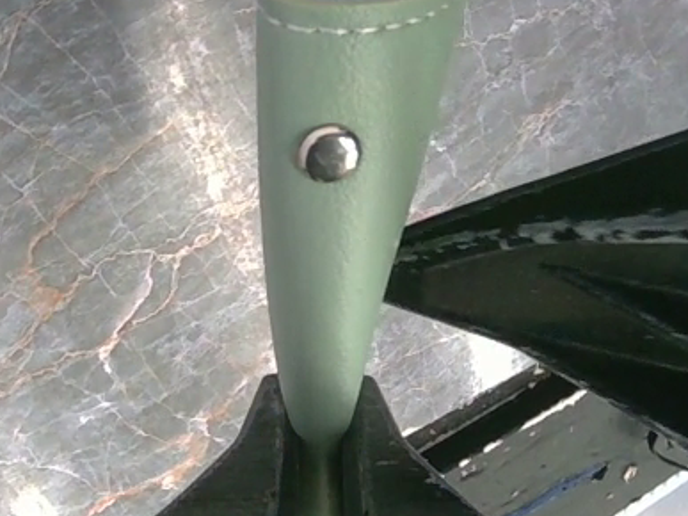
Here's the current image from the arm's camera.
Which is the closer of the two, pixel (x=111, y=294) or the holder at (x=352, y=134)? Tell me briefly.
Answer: The holder at (x=352, y=134), I think.
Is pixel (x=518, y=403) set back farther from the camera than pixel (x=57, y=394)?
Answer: yes
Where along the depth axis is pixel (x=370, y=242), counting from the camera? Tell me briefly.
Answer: That's 9 centimeters.
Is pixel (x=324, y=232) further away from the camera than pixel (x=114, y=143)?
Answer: no
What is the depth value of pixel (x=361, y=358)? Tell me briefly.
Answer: Roughly 10 centimeters from the viewpoint.
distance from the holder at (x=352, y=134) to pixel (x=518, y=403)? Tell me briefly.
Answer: Roughly 32 centimeters.
